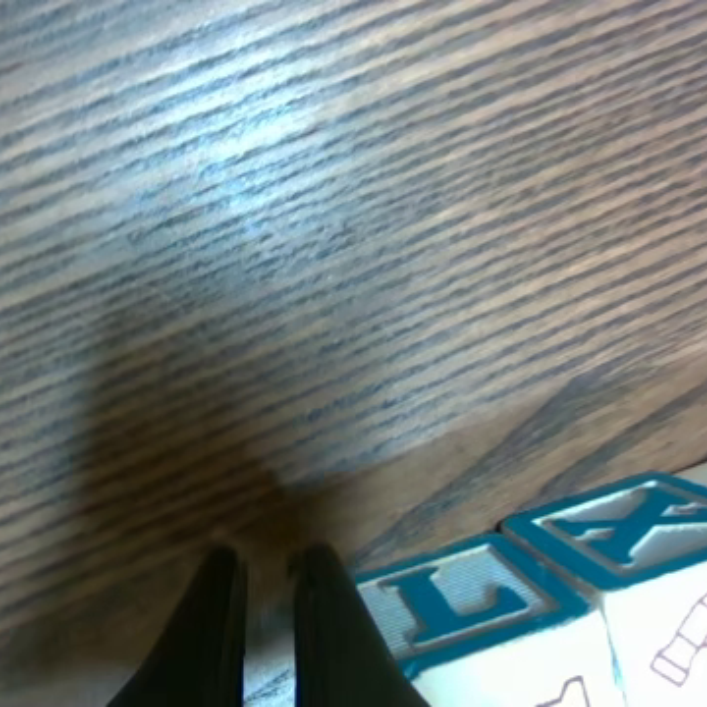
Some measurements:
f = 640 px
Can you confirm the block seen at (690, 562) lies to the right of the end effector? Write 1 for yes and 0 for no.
1
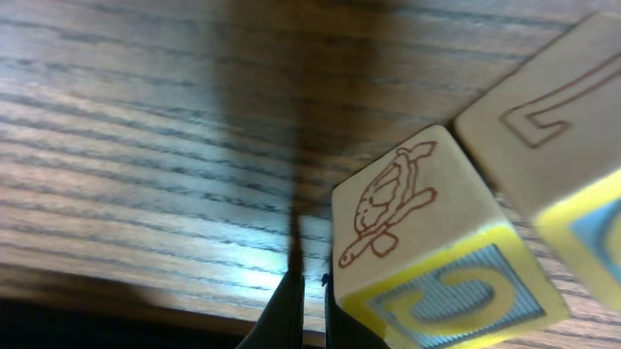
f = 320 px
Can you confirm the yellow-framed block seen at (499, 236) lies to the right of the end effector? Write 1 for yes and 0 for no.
1
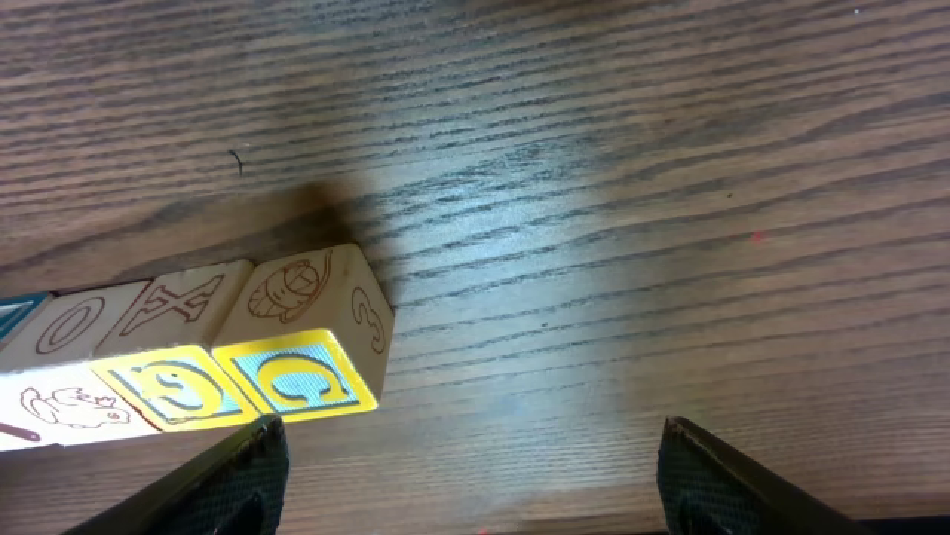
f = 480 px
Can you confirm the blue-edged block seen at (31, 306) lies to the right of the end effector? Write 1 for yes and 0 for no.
0
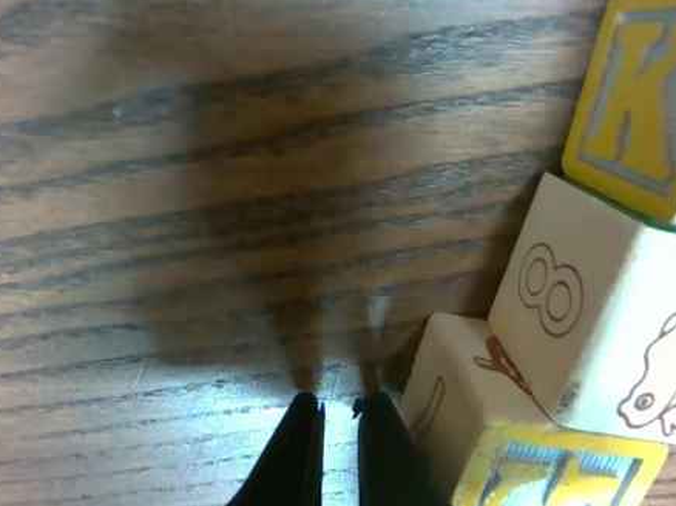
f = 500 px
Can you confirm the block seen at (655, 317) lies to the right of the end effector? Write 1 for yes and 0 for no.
1
